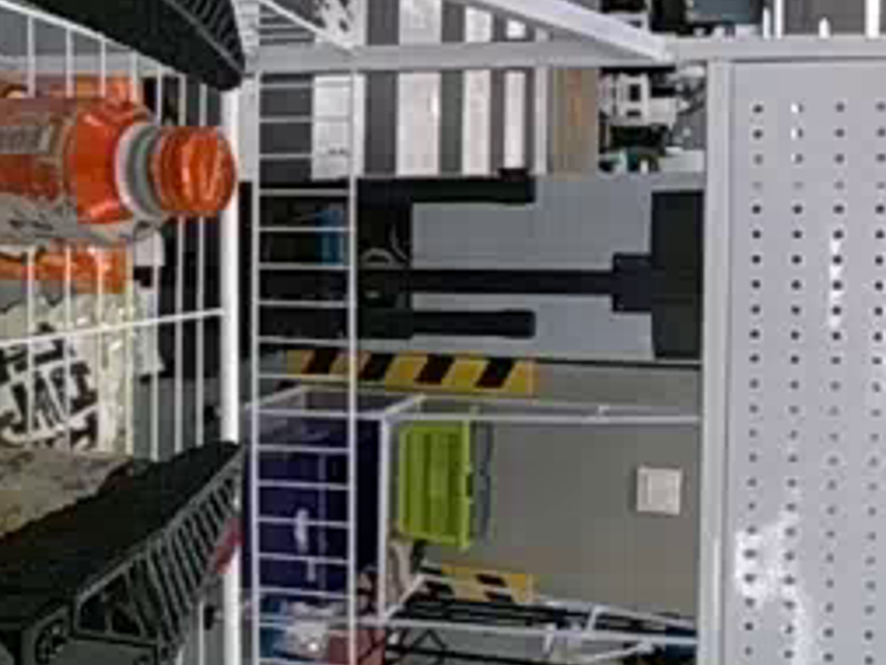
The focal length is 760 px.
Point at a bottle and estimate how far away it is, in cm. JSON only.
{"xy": [36, 169], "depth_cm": 29.2}
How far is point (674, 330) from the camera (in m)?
1.46
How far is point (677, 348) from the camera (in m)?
1.49
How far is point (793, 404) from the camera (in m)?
0.48
